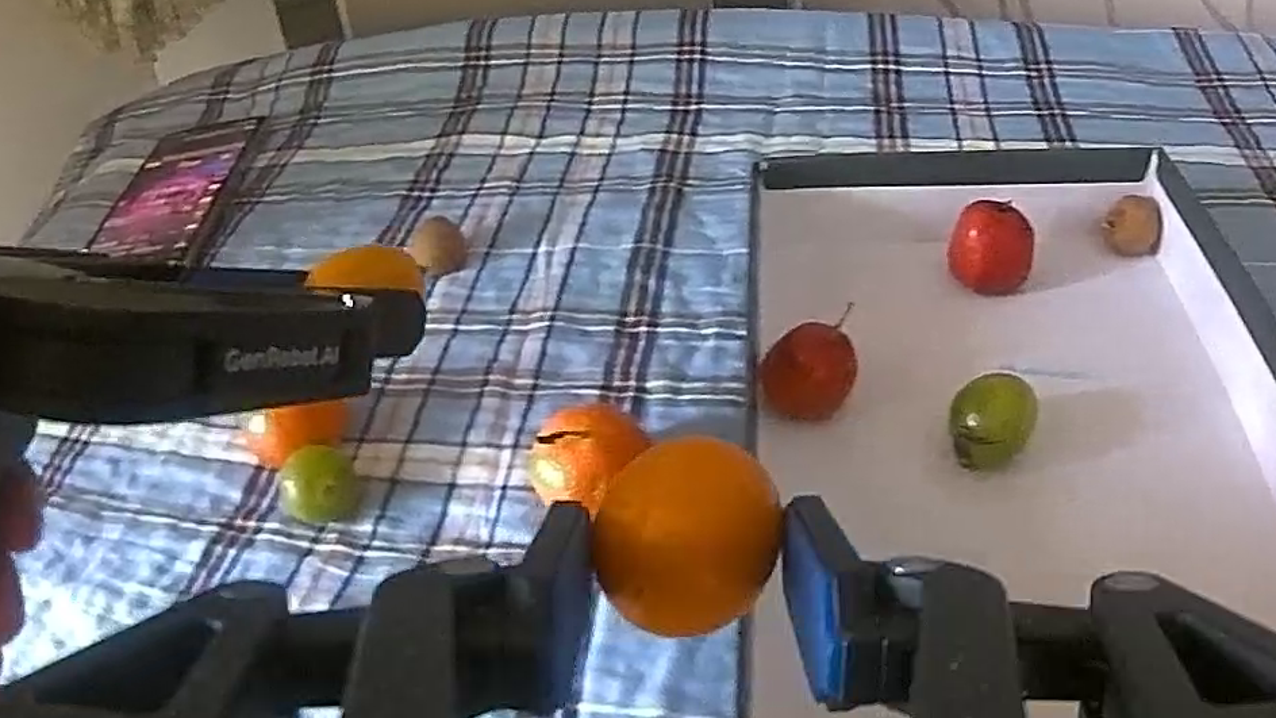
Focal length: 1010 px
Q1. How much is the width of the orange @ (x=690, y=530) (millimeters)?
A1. My estimate is 24 millimeters.

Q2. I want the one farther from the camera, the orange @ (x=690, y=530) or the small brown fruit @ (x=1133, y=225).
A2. The small brown fruit, it's more distant.

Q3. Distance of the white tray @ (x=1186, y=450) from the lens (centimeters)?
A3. About 29.7 centimeters.

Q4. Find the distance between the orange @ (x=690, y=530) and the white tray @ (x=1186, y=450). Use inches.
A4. Straight line: 9.3 inches.

